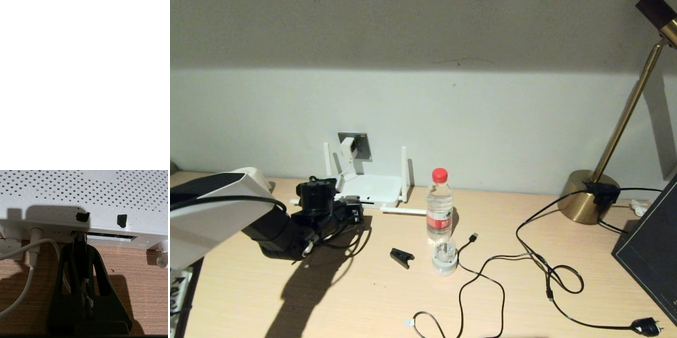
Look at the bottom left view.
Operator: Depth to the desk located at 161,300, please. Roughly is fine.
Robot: 14 cm
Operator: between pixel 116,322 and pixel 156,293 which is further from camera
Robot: pixel 156,293
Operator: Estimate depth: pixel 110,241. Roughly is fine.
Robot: 14 cm
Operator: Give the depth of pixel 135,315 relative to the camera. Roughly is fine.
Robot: 13 cm
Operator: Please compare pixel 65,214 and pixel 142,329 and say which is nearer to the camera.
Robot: pixel 65,214
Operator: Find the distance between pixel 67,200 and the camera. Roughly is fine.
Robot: 11 cm
